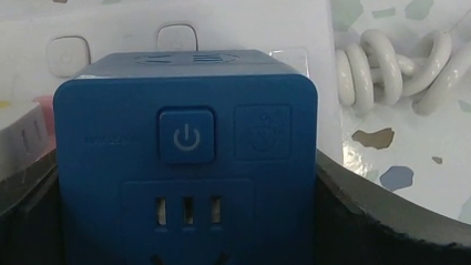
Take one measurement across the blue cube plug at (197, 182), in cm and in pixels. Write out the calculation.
Actual span ~ 5.7 cm
Edges: (60, 186), (313, 180)
Span in the image = sqrt((313 - 60)**2 + (186 - 180)**2) = 253 px
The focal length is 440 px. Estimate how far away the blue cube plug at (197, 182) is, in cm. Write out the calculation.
Depth = focal length * actual span / span in the image = 440 * 5.7 / 253 = 9.9 cm
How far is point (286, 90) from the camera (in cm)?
9.6
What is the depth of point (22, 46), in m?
0.173
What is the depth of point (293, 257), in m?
0.101
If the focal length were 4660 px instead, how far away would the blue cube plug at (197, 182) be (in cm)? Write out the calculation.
Depth = focal length * actual span / span in the image = 4660 * 5.7 / 253 = 105.0 cm
